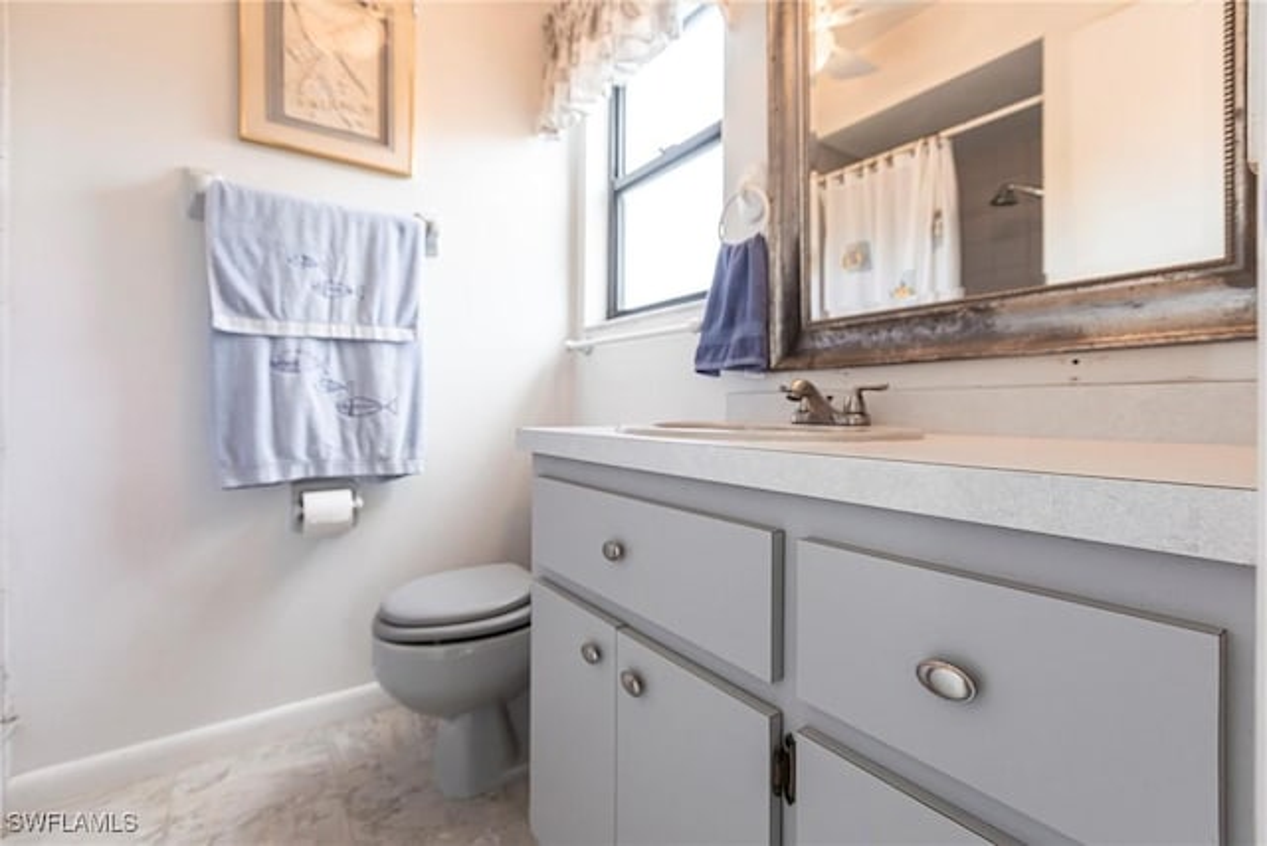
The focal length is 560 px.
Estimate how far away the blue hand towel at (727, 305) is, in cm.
123.0
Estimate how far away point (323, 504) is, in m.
1.49
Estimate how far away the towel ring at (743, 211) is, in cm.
122.8
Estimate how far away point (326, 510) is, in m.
1.44
